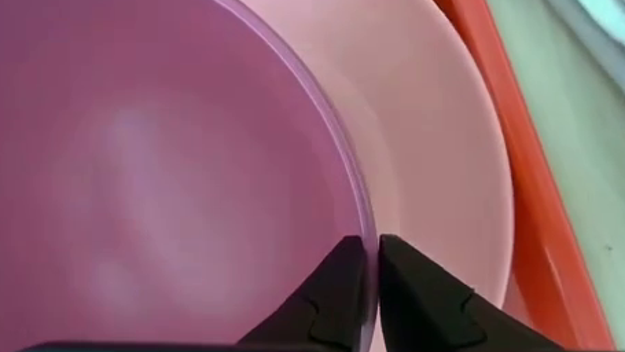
the spot at pixel (162, 169) depth (cm) = 14.1
depth order the spot at pixel (131, 0) vs the spot at pixel (91, 257) - farther = spot at pixel (91, 257)
the spot at pixel (149, 288) to the plate at (449, 168) straight line (cm) = 11.0
